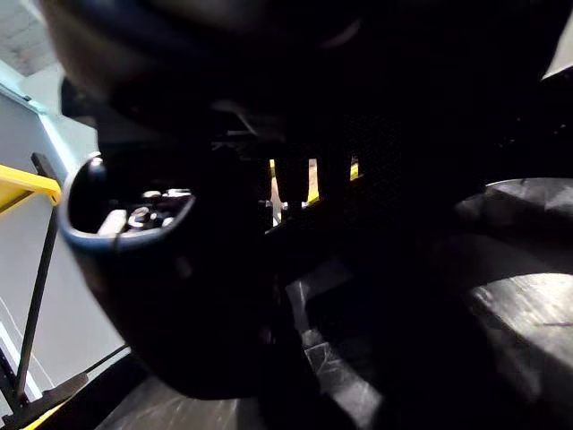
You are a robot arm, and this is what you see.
Work out how far the surface at 375,150 is from the camera's viewpoint. Use centimeters. A rough figure will do.
roughly 6 cm
20 cm — is the surface at 553,194 closer than that to the camera?
yes
does the surface at 261,137 exceed 11 cm in distance from the camera
no
Q: distance between the surface at 233,411 and the surface at 526,296 in centimeters? A rough figure will do.
roughly 10 cm
Determine the distance from the surface at 261,137 to the surface at 517,330. Use centimeters. A rough figure will do.
roughly 9 cm
How far does the surface at 517,330 lie from the point of view of this shot in centimeters? A rough figure will do.
roughly 8 cm
Which one is closer to the lens, the surface at 526,296 or the surface at 512,184, in this image?
the surface at 526,296
